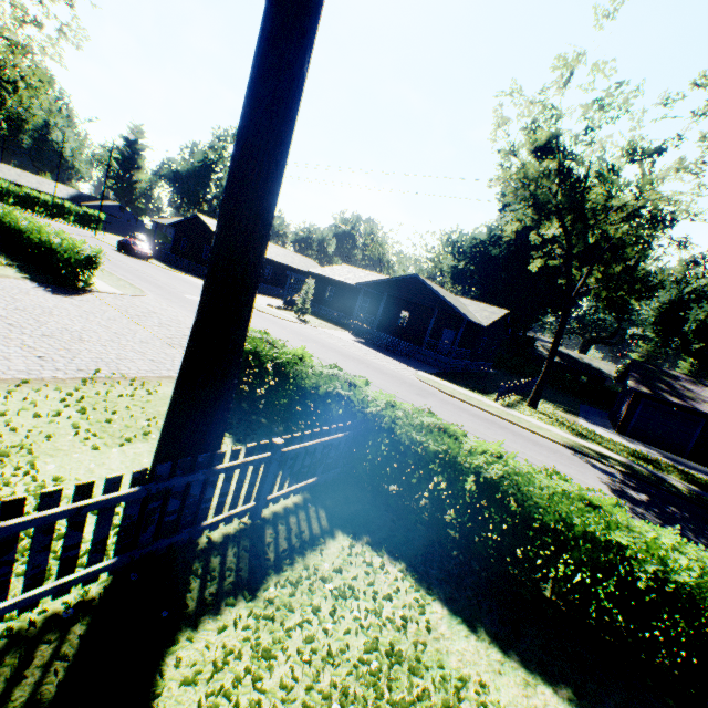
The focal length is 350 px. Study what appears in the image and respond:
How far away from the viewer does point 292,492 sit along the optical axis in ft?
19.1

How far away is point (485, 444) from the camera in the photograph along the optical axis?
6332 millimetres

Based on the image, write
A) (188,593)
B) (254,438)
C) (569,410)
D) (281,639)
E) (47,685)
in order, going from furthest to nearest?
1. (569,410)
2. (254,438)
3. (188,593)
4. (281,639)
5. (47,685)

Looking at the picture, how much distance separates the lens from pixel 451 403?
17.7 m

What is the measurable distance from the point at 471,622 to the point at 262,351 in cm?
647

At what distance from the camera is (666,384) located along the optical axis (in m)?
25.8

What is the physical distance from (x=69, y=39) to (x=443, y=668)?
49.3 m

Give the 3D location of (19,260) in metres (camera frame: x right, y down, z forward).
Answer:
(-16.53, -4.62, 17.48)

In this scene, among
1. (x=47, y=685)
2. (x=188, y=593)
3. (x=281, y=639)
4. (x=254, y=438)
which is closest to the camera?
(x=47, y=685)

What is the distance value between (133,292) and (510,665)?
20552 millimetres

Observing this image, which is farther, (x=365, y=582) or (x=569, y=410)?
(x=569, y=410)

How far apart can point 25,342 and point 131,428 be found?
15.5 ft

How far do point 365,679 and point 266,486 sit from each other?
249 centimetres

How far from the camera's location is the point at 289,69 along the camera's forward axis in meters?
3.59

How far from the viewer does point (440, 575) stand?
5363mm

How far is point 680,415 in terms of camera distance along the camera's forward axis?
2425 cm

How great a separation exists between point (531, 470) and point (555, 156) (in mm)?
21335

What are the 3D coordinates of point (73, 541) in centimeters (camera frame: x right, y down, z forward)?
(-256, 171, 323)

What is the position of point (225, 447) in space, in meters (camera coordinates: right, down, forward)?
(-2.52, 1.83, 6.91)

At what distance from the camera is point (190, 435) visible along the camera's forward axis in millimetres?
4250

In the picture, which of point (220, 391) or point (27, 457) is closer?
point (220, 391)

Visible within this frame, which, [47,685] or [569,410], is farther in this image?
[569,410]

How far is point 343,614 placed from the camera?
4137mm
